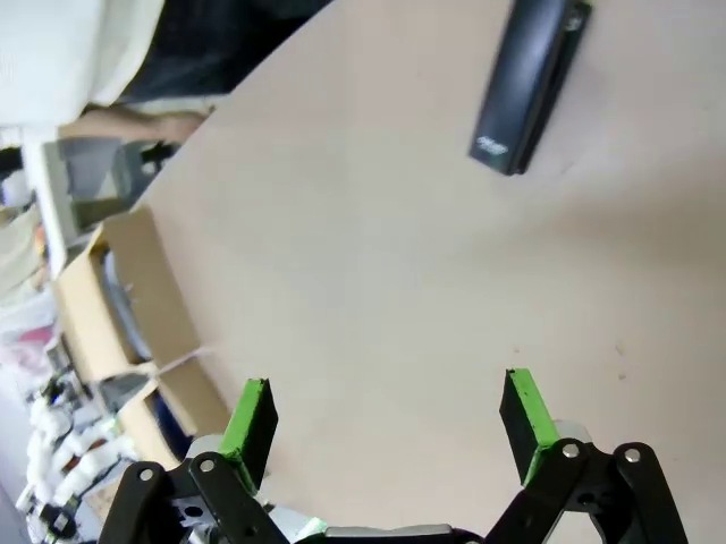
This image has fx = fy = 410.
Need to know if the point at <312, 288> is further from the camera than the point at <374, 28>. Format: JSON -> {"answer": true}
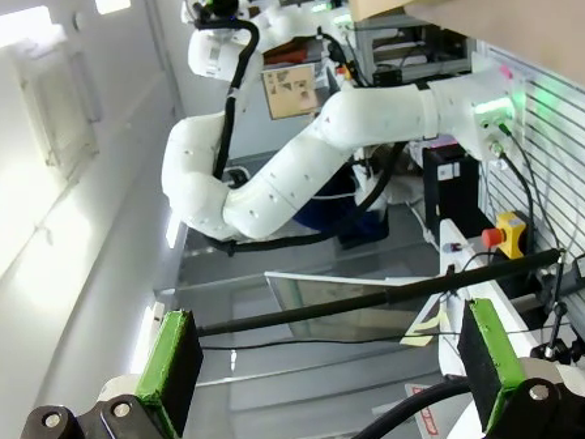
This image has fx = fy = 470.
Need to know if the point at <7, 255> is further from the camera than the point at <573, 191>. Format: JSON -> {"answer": true}
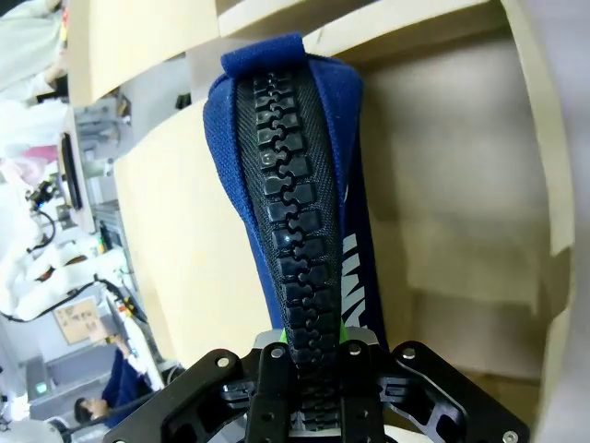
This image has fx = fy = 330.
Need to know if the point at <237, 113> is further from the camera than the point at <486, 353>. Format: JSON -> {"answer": false}
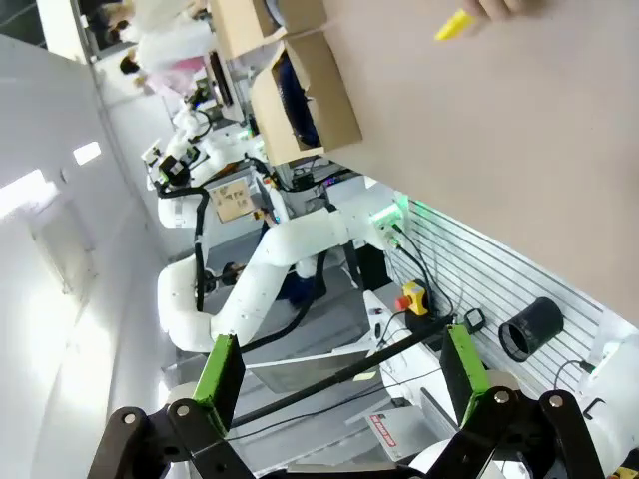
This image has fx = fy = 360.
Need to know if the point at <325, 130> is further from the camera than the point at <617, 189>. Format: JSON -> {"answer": true}
